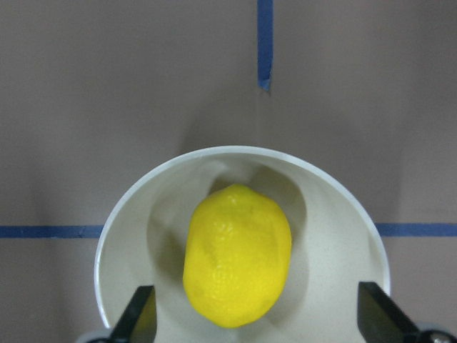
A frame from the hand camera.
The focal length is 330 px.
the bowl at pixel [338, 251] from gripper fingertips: 70 mm
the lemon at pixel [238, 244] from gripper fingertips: 29 mm
